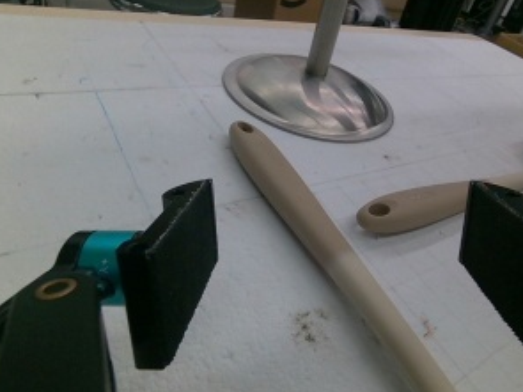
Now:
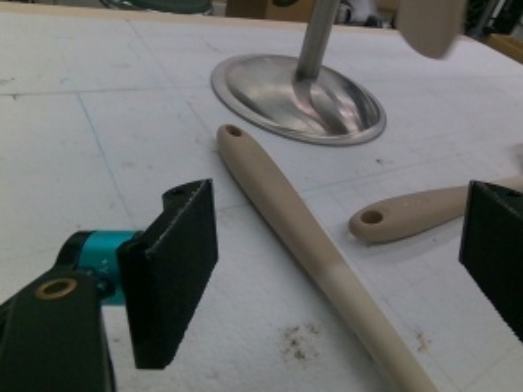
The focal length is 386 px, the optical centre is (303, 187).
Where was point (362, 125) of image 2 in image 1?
[370, 121]
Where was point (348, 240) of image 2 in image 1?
[356, 231]
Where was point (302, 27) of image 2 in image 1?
[310, 27]
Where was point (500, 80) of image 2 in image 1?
[508, 78]
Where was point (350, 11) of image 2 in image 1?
[357, 11]
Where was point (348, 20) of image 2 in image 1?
[356, 20]
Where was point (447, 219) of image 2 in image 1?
[452, 213]
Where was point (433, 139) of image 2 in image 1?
[440, 136]
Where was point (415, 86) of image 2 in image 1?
[423, 84]
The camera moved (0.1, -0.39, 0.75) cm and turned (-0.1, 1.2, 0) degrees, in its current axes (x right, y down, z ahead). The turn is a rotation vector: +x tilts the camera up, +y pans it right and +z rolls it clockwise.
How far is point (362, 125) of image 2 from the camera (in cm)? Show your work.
Same point in image 1: (370, 121)
Lens distortion: small
Without the rotation = (370, 121) rotated by (0.1, -1.2, 0) degrees = (362, 121)
Parallax in y = 121 - 125 = -4 px, too small to triangulate
Estimated depth ≈ 30.3 cm
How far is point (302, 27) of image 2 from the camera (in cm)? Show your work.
Same point in image 1: (310, 27)
Lens distortion: small
Without the rotation = (310, 27) rotated by (0.1, -1.2, 0) degrees = (302, 26)
Parallax in y = 26 - 27 = -1 px, too small to triangulate
Estimated depth ≈ 46.9 cm
